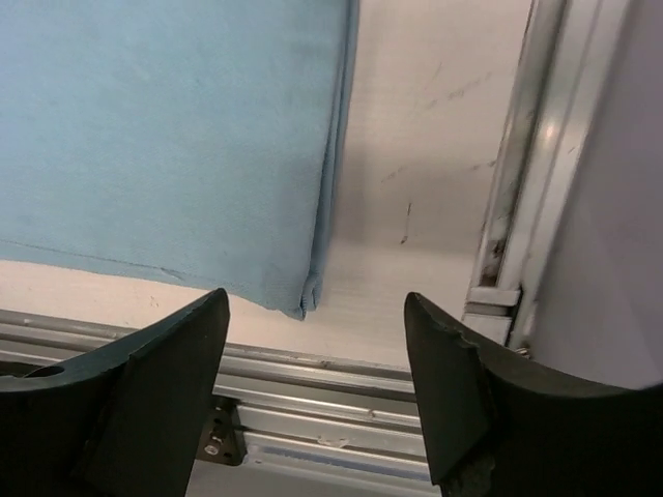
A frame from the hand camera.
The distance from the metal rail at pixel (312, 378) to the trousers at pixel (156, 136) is 0.159 meters.
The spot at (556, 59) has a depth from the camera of 0.140 meters.
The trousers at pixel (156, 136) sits 0.166 meters from the camera.
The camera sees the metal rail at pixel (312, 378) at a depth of 0.245 meters.
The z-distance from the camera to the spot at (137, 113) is 0.162 meters.
